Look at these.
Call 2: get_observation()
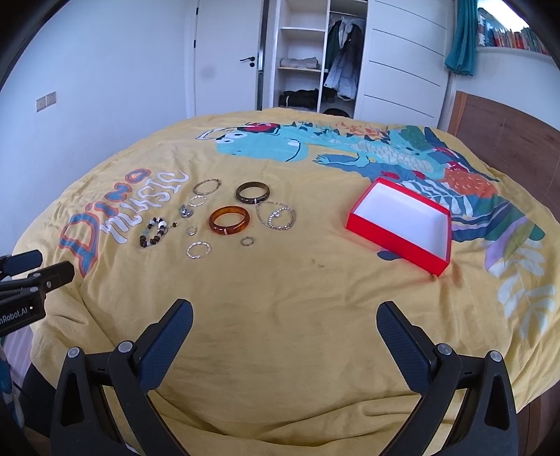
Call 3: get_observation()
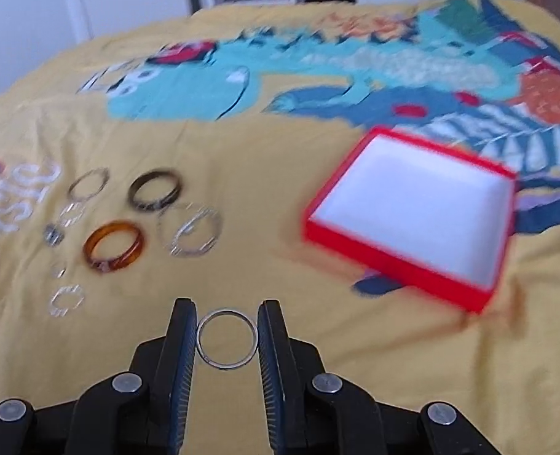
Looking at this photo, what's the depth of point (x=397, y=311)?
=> roughly 33.1 cm
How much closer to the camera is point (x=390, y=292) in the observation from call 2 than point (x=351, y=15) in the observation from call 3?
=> 78.5 cm
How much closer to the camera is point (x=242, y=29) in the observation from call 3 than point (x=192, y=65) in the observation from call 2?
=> 69.8 cm
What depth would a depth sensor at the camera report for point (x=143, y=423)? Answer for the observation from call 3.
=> roughly 6.7 cm
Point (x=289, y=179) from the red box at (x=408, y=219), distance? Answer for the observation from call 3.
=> roughly 15.7 cm
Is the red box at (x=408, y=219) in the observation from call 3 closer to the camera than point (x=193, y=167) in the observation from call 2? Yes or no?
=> yes
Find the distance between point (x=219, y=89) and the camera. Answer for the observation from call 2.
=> roughly 181.3 cm
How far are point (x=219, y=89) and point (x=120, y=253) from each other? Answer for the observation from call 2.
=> roughly 225.6 cm
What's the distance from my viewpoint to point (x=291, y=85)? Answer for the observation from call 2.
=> roughly 167.6 cm
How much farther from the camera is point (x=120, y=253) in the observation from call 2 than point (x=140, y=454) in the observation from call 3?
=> 23.5 cm
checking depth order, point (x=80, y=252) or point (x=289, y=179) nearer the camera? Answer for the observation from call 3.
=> point (x=80, y=252)
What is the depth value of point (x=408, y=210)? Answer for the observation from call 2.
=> roughly 45.4 cm
